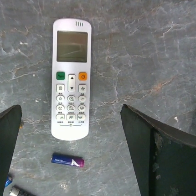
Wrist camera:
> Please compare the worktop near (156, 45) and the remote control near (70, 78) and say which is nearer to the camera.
The remote control
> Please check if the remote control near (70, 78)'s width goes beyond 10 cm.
No
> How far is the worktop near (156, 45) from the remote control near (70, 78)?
About 13.5 cm
